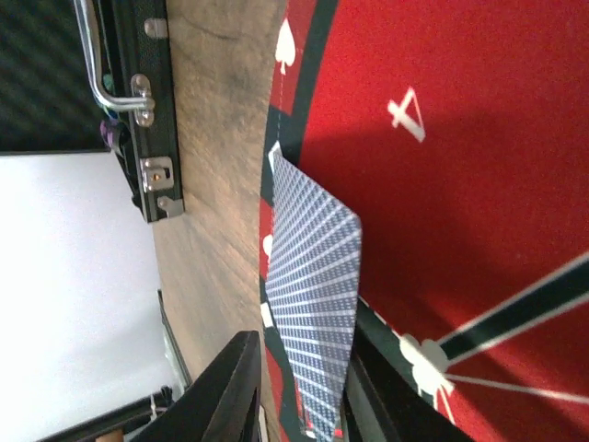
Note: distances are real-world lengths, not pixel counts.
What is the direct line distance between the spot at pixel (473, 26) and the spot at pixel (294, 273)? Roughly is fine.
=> About 8 centimetres
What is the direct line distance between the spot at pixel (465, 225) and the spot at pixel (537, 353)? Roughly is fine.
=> About 3 centimetres
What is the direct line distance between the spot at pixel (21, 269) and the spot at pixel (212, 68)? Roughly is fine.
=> About 51 centimetres
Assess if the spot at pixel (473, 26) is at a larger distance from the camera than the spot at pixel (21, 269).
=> Nope
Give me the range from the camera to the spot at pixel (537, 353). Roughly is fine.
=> About 7 centimetres
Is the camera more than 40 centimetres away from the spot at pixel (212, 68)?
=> Nope
